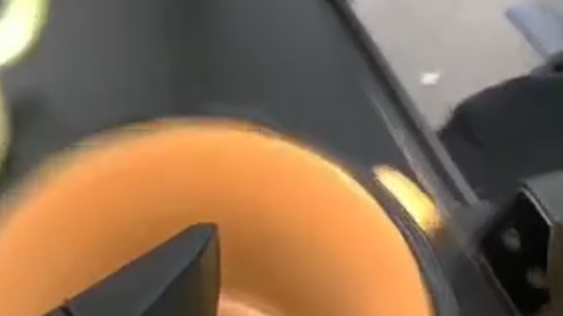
Distance of point (295, 191) from the lens in cm? 17.2 centimetres
Check if point (558, 165) is closer to camera than point (80, 225). No
is point (540, 88) further away than 30 centimetres from cam Yes
What's the z-distance of point (307, 171) from the camera in cm? 17.0 centimetres
Could you figure out which of point (84, 279) and point (156, 56) is farther away? Point (156, 56)
How far is point (156, 56) located from point (80, 225) in cm? 17.0 centimetres
